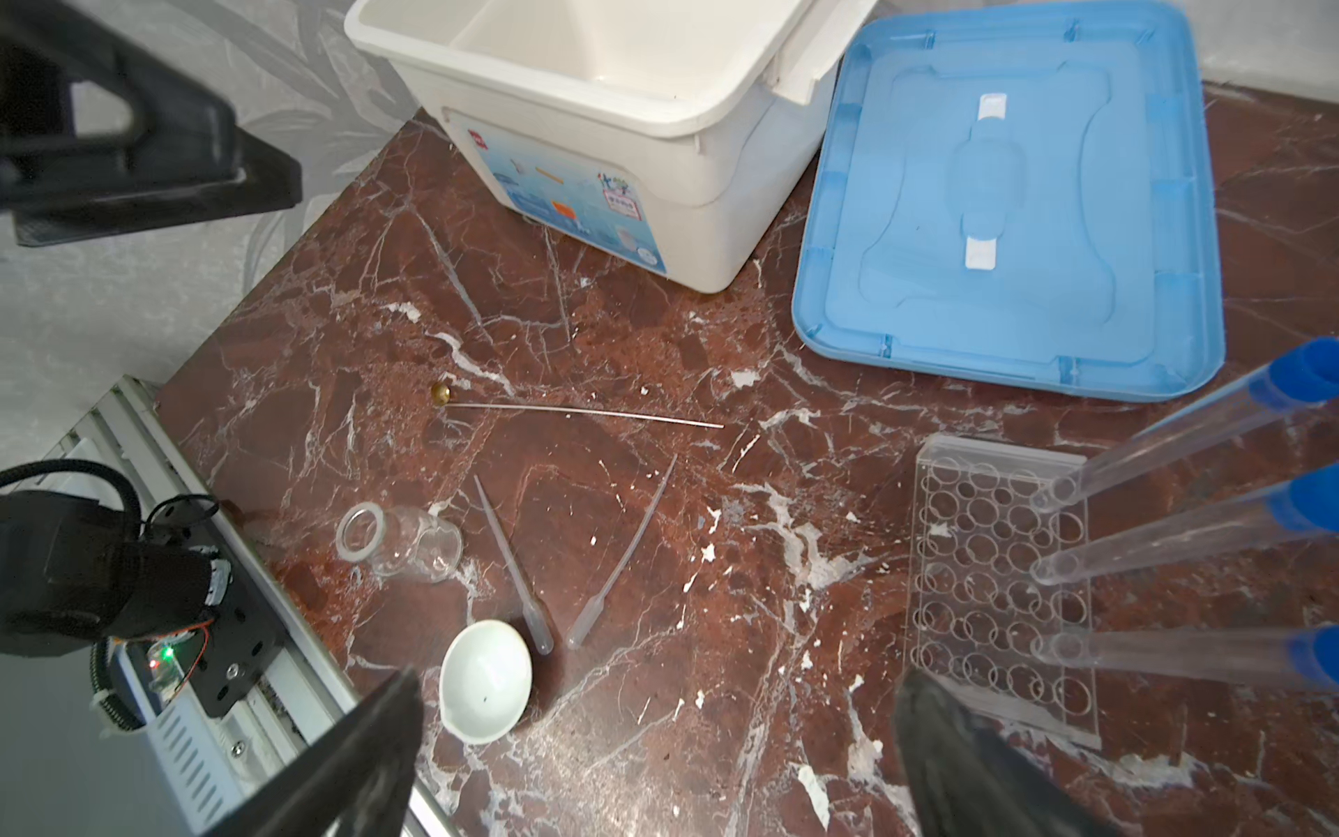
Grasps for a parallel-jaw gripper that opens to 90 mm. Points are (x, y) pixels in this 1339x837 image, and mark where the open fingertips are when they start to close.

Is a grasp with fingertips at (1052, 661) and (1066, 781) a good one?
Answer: No

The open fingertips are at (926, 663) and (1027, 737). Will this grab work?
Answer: No

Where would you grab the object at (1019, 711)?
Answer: [[988, 737], [1000, 668]]

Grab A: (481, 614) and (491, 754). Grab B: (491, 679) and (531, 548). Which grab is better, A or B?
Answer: A

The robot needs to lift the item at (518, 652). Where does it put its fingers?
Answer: [[499, 605], [501, 757]]

